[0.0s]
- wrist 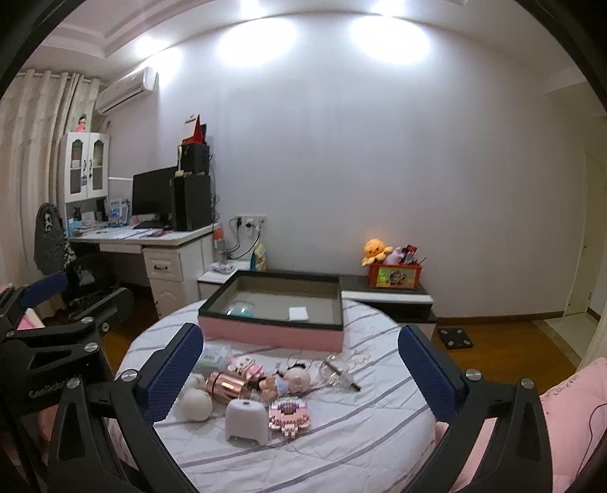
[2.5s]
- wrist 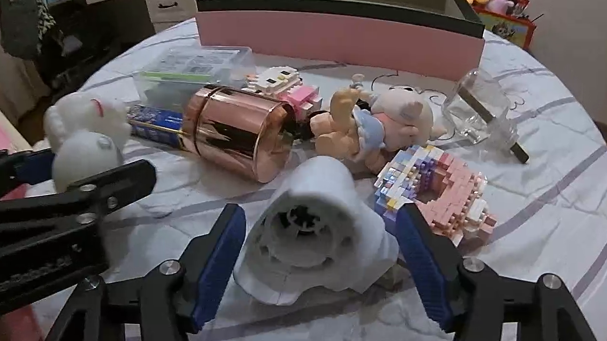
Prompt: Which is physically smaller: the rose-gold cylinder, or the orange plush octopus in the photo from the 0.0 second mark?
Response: rose-gold cylinder

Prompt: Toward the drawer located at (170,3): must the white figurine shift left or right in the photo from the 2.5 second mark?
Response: left

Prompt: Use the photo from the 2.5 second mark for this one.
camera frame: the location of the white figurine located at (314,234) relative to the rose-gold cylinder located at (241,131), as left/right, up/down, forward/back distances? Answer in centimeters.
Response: right by 3.5, down by 3.8 and back by 3.1

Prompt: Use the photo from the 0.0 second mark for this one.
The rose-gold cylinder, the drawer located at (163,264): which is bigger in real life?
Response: drawer

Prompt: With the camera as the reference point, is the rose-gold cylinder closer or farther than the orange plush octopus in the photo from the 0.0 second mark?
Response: closer

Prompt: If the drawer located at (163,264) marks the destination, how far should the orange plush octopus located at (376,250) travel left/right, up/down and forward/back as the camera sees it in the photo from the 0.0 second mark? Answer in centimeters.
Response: left by 124.8, down by 8.1 and back by 16.2

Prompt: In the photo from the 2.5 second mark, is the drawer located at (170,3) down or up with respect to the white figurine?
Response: up

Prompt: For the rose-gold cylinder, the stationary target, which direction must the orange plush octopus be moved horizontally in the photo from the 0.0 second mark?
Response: left

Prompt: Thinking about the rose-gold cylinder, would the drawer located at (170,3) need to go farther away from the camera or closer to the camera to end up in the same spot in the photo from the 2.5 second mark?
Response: closer

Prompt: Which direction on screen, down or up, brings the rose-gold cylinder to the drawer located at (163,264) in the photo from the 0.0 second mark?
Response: up

